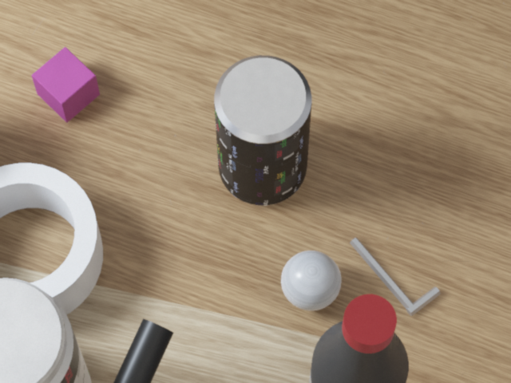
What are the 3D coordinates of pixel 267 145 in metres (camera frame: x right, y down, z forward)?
(0.008, -0.031, 1.052)

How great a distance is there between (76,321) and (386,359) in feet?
0.943

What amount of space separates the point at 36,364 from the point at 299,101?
25.2 centimetres

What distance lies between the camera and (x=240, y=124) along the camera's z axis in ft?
3.442

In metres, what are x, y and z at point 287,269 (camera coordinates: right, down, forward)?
(0.022, 0.055, 1.104)

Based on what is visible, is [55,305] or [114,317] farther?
[114,317]

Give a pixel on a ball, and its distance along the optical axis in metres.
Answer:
[310,280], 1.092 metres

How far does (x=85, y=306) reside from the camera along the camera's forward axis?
44.41 inches

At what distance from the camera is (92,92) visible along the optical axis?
117.8 cm

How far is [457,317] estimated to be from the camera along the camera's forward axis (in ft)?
3.693

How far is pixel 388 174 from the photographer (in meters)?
1.167

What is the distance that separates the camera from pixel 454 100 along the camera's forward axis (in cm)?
119.0

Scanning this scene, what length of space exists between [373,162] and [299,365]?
0.167m

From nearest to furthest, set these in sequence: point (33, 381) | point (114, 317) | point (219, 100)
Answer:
1. point (33, 381)
2. point (219, 100)
3. point (114, 317)

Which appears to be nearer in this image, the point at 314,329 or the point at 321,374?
the point at 321,374

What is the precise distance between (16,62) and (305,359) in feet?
1.056

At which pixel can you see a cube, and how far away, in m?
[65, 84], 1.158 m

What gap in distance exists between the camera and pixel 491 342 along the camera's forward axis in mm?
1118

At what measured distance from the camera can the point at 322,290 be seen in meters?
1.094
